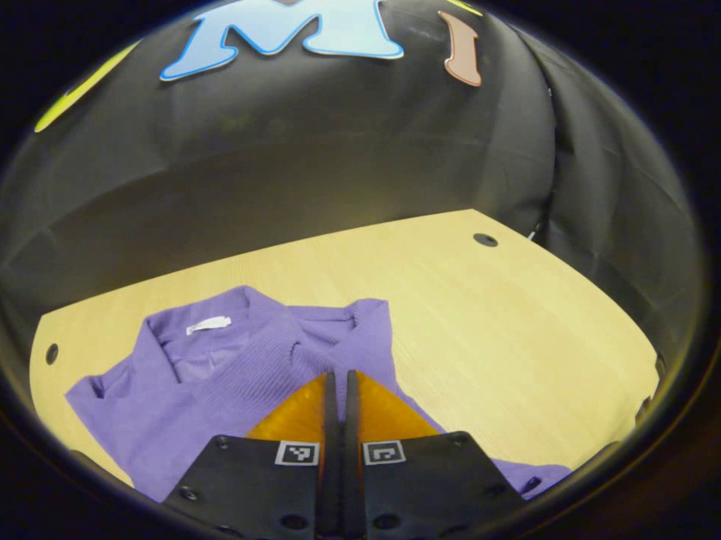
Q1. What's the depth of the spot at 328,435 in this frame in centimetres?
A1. 7.0 cm

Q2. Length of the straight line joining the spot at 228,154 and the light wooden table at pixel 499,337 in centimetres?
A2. 42.8 cm

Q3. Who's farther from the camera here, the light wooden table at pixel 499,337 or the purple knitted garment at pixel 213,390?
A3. The light wooden table

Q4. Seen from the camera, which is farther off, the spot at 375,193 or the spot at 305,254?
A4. The spot at 375,193

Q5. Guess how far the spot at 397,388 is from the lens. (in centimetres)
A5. 16.7 cm

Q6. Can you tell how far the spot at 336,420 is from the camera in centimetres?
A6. 8.2 cm

